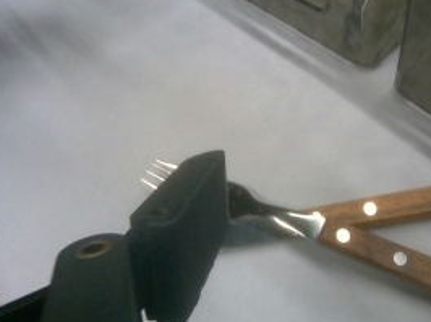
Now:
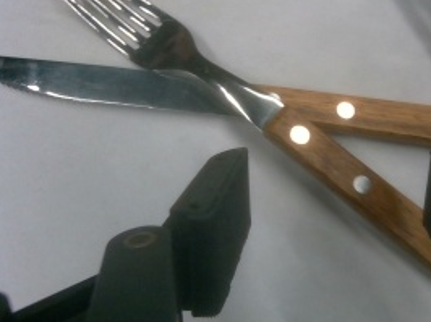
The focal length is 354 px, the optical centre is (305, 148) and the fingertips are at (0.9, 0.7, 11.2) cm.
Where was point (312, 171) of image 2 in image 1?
[360, 259]
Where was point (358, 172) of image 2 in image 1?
[395, 250]
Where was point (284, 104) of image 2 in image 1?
[325, 217]
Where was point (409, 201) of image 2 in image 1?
out of view
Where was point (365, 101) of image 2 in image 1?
[381, 197]
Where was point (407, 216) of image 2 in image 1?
out of view
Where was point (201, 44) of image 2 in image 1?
[254, 193]
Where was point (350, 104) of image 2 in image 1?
[372, 203]
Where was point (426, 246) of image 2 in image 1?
out of view
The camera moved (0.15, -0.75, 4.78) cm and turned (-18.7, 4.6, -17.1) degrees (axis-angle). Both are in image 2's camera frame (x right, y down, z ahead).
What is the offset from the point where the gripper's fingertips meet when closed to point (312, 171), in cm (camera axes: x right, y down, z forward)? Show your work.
Match in image 1: (360, 259)
Lens distortion: small
Without the rotation = (360, 259) rotated by (18.7, -4.6, 17.1) degrees = (313, 148)
Parallax in y = 148 − 171 = -23 px
Pixels from centre = 148 − 148 = 0 px
Depth = (focal length × move down − pixels from centre × move ahead) / parallax = (354 × (-0.75) − 0 × 4.78) / (-23) = (-265.5 − 0) / (-23) = -265.5 / (-23) = 11.5 cm
Right of the camera = (x − centre x) × depth / focal length = (312 − 305) × 11.5 / 354 = 0.2 cm
Down from the camera = (y − centre y) × depth / focal length = (171 − 148) × 11.5 / 354 = 0.7 cm
From the fingertips = (right, down, depth) − fingertips = (0.2, 0.7, 11.5) − (0.9, 0.7, 11.2) = (-0.7, 0.0, 0.3) cm
Is that point where the fingertips would close? yes
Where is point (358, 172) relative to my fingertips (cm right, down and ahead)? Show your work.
Match in image 1: (395, 250)
Lens distortion: small
Without the rotation = (395, 250) rotated by (18.7, -4.6, 17.1) degrees = (347, 149)
Parallax in y = 149 − 172 = -23 px
Pixels from centre = 149 − 148 = 1 px
Depth = (focal length × move down − pixels from centre × move ahead) / parallax = (354 × (-0.75) − 1 × 4.78) / (-23) = (-265.5 − 4.78) / (-23) = -270.28 / (-23) = 11.8 cm
Right of the camera = (x − centre x) × depth / focal length = (358 − 305) × 11.8 / 354 = 1.8 cm
Down from the camera = (y − centre y) × depth / focal length = (172 − 148) × 11.8 / 354 = 0.8 cm
From the fingertips = (right, down, depth) − fingertips = (1.8, 0.8, 11.8) − (0.9, 0.7, 11.2) = (0.9, 0.1, 0.6) cm
Is that point where the fingertips would close? yes
